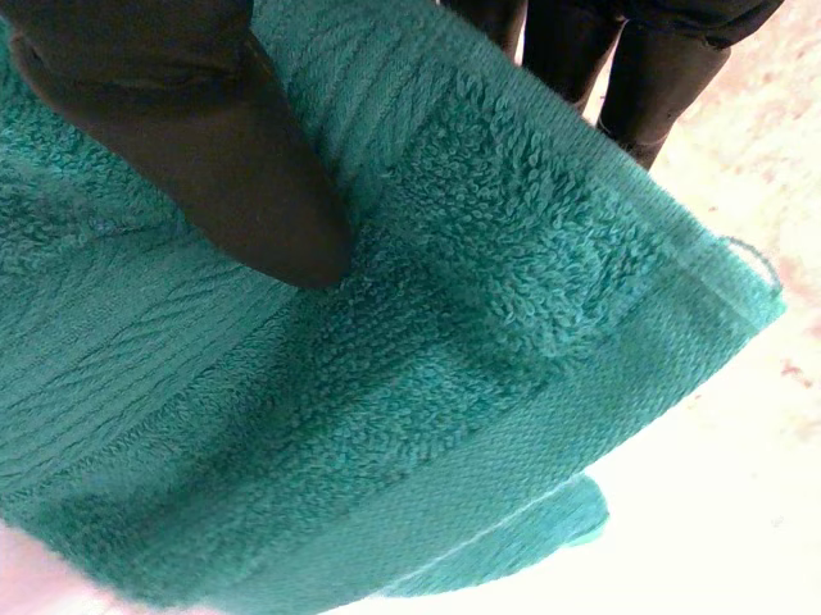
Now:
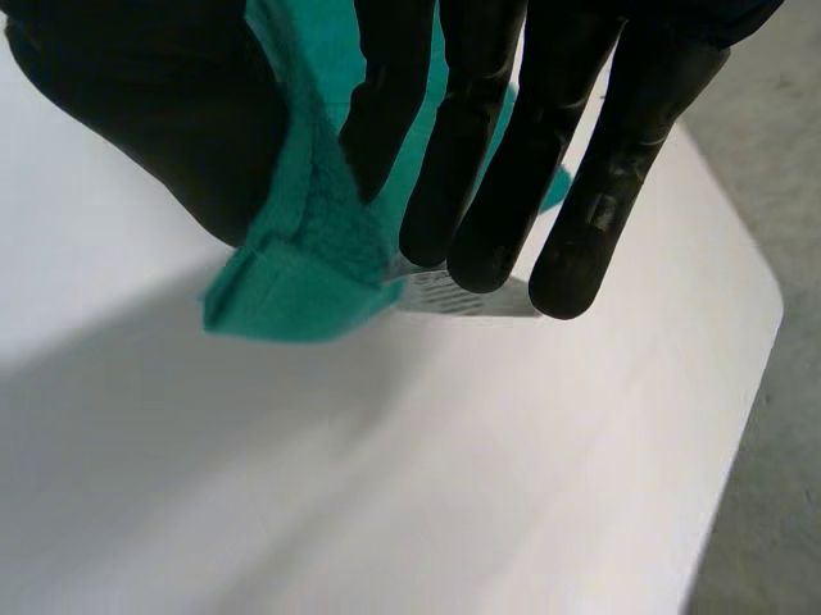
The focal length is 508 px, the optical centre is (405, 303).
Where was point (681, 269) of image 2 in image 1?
out of view
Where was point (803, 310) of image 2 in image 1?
out of view
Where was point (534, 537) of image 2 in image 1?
out of view
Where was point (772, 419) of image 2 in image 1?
out of view
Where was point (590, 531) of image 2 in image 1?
out of view
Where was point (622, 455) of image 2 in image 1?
out of view
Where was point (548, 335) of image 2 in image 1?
out of view
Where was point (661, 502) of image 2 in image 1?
out of view
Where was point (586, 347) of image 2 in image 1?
out of view
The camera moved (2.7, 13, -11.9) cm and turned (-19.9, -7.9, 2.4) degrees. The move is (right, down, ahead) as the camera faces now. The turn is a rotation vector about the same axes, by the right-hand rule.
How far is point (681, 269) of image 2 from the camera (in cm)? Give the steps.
In image 1: out of view, so can't triangulate
Estimated depth ≈ 49.2 cm
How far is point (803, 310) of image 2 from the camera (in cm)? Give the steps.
In image 1: out of view, so can't triangulate
Estimated depth ≈ 64.2 cm
